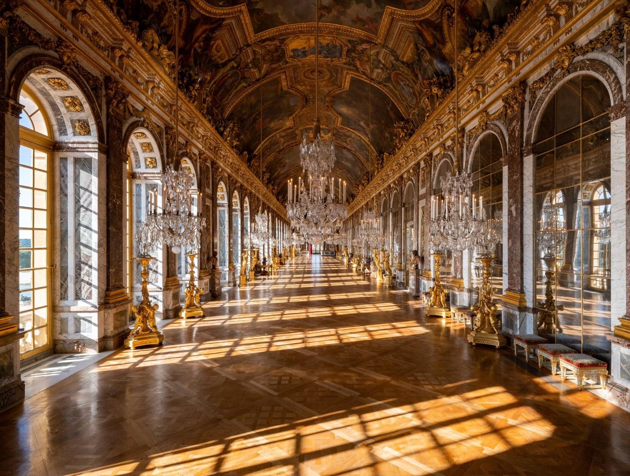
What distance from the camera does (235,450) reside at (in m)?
3.17

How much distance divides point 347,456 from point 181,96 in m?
9.14

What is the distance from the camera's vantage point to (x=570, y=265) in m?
5.31

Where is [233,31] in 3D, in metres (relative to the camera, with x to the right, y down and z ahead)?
(-2.41, -6.13, 10.14)

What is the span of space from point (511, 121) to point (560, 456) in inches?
238

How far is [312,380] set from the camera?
4.82 metres

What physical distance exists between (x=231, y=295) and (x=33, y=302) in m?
7.80

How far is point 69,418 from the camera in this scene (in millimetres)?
3768

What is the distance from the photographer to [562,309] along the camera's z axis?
18.3 feet

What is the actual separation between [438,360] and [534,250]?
274 centimetres

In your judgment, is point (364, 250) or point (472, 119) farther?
point (364, 250)

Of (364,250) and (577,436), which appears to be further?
(364,250)

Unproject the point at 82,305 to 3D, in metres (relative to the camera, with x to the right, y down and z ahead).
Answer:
(-4.06, 1.17, 5.96)

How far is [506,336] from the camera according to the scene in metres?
6.87

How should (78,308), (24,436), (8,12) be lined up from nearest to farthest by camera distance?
1. (24,436)
2. (8,12)
3. (78,308)

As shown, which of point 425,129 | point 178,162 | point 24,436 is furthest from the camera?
point 425,129

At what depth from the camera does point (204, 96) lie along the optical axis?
36.7ft

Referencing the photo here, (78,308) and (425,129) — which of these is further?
(425,129)

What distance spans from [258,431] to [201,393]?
4.18 feet

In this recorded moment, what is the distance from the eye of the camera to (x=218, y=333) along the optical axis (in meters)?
7.45

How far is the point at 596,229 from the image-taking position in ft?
15.7

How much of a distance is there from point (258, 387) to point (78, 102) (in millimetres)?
5474

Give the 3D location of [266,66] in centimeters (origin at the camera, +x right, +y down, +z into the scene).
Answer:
(-185, -649, 1298)
